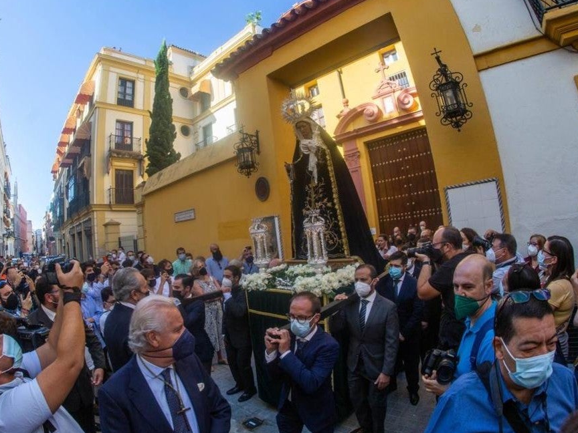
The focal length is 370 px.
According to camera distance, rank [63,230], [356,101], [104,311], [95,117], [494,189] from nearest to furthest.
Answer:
[104,311] → [494,189] → [356,101] → [95,117] → [63,230]

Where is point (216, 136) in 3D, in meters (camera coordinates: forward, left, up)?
(25.53, 5.11, 5.58)

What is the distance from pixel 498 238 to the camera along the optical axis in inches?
175

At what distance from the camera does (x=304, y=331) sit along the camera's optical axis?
2.91 m

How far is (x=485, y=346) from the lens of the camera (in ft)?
7.31

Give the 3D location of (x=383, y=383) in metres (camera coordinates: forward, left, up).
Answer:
(3.54, -0.85, -1.53)

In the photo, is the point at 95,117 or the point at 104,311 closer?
the point at 104,311

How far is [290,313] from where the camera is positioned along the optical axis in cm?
301

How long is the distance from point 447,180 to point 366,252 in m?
2.34

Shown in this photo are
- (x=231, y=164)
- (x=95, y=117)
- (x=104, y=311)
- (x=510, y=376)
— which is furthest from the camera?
(x=95, y=117)

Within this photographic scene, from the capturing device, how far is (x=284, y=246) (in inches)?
357

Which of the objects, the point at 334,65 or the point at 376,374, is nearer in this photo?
the point at 376,374

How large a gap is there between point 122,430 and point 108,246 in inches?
907

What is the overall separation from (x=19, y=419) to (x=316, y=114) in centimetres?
1414

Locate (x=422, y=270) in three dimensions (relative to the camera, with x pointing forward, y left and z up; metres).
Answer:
(4.22, -1.43, -0.58)

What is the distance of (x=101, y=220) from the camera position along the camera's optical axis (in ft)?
75.1

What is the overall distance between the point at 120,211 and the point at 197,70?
11876 mm

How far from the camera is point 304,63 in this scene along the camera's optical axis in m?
9.10

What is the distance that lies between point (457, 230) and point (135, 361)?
10.6ft

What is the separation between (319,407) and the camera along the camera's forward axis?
9.57ft

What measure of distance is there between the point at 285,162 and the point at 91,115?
20.8 m

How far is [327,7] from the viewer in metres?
8.19

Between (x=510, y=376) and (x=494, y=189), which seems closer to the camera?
(x=510, y=376)
